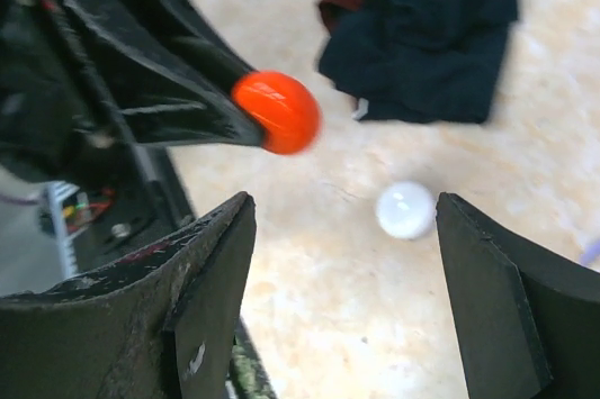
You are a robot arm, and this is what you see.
Q: To hide the dark cloth near (419, 14), which half of the photo should you cover, the right or left?
A: right
Q: A hand reaching in from which edge of the photo is less likely to knock the dark cloth near (419, 14), right or left?
A: left
